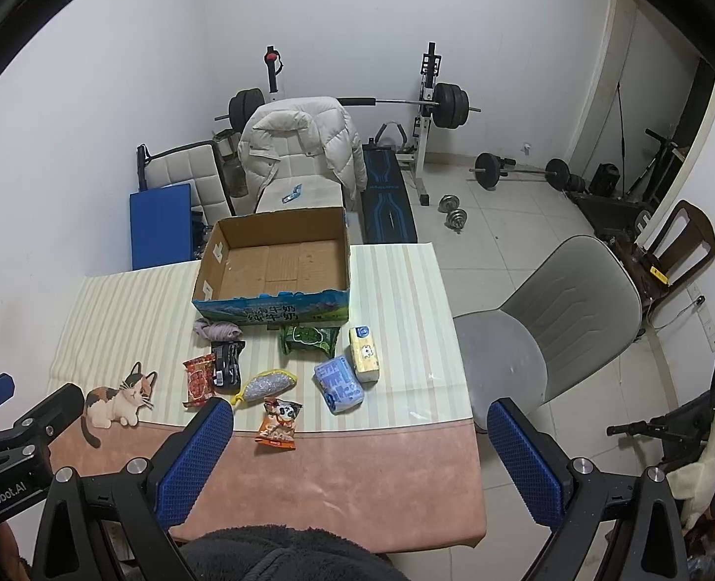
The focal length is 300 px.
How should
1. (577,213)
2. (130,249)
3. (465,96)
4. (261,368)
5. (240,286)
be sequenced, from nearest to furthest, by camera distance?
(261,368), (240,286), (130,249), (465,96), (577,213)

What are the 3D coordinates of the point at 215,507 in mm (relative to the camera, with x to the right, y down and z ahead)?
(-278, 411, 428)

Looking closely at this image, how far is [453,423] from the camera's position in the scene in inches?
21.09

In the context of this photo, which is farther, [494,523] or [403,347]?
[494,523]

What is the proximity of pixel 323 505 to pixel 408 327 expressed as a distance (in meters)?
0.414

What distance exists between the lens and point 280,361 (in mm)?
621

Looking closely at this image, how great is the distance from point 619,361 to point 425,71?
2136mm

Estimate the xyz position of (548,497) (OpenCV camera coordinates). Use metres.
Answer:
(0.056, 0.059, 0.060)

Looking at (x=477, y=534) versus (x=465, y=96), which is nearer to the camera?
(x=477, y=534)

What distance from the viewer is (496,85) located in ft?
5.720

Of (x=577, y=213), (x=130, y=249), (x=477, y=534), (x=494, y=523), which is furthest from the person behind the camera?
(x=577, y=213)

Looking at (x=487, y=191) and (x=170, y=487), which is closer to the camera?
(x=170, y=487)

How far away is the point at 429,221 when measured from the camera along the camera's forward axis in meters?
1.932

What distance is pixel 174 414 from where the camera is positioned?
1.768 feet

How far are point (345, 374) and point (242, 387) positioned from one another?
22.3 centimetres

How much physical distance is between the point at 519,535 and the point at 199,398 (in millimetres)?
1317

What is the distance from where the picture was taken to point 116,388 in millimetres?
563

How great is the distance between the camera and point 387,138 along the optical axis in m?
2.127

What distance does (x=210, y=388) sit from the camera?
56.8 cm

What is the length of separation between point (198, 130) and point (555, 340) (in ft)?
7.157

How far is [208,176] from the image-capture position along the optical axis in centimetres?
116.2

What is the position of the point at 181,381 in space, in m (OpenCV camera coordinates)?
(-0.400, 0.199, 0.585)

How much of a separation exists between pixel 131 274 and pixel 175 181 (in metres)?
0.583
